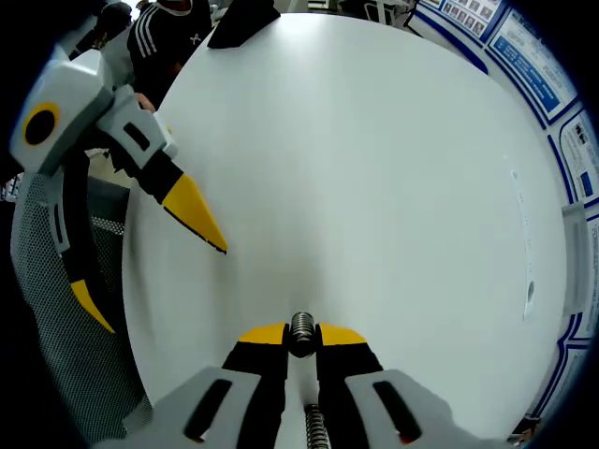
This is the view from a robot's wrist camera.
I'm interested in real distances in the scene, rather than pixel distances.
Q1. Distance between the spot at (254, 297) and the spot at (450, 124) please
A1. approximately 325 millimetres

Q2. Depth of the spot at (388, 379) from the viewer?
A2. approximately 48 millimetres

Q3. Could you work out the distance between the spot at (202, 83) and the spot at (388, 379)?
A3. approximately 339 millimetres

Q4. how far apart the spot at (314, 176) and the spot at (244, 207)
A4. approximately 65 millimetres

